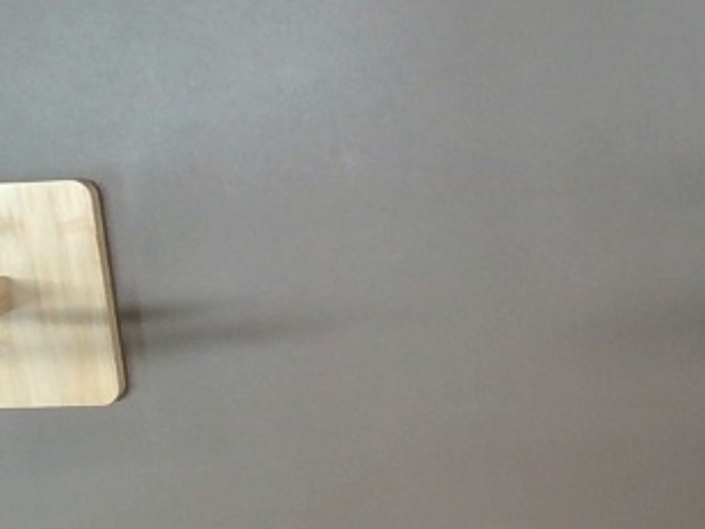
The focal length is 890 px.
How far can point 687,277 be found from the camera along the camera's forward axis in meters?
0.572

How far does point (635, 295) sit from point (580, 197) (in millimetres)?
77

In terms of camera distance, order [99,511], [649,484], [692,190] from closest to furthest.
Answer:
[692,190], [649,484], [99,511]

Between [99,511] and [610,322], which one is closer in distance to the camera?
[610,322]

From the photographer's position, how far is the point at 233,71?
0.600 metres

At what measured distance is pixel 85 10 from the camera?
61.0cm

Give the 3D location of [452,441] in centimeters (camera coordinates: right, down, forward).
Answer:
(7.2, 12.6, 62.0)

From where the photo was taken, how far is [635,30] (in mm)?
553

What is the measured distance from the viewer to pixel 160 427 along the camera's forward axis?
0.655 metres

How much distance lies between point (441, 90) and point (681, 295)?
210 mm

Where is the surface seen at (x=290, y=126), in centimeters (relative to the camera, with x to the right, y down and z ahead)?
(-3.9, -9.0, 60.0)

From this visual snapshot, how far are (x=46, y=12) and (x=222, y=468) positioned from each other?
332mm

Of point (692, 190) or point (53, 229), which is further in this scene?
point (53, 229)

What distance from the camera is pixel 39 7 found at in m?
0.615

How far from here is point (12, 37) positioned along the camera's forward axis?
0.622m

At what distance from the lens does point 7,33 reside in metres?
0.622

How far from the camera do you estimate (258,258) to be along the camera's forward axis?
0.620 m

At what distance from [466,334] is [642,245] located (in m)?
0.133

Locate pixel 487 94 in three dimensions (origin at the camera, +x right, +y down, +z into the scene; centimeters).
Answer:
(8.8, -10.9, 57.5)

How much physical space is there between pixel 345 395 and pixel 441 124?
200mm

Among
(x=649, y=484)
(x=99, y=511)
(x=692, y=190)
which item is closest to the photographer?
(x=692, y=190)

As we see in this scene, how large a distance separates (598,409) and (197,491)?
0.299 meters
